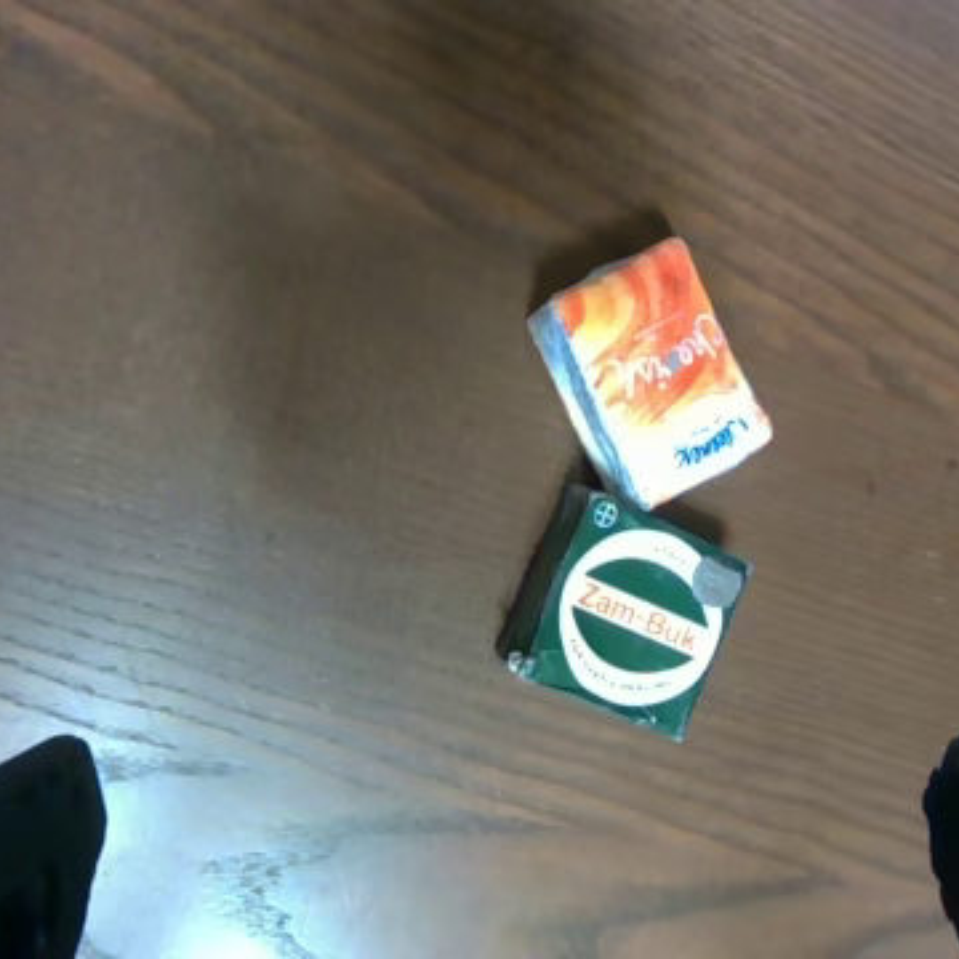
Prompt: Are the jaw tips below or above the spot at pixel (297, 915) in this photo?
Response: In the photo, the jaw tips are above the spot at pixel (297, 915).

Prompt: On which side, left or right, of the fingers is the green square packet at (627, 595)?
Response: It's right for the green square packet at (627, 595).

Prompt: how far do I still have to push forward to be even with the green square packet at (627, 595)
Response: Something like 155 millimetres.

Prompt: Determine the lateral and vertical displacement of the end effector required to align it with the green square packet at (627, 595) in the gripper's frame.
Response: Shift 38 millimetres to the right and 78 millimetres down.

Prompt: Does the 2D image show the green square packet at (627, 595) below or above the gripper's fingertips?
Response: The green square packet at (627, 595) appears above the gripper's fingertips in the 2D image.

